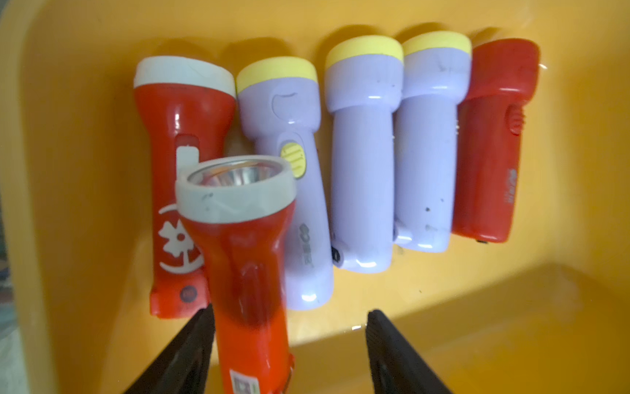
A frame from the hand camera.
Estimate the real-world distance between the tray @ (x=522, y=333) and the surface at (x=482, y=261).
0.060 metres
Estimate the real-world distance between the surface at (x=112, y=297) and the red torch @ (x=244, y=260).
0.072 metres
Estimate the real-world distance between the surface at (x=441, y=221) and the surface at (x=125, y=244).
0.165 metres
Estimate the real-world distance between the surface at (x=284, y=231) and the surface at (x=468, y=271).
0.173 metres
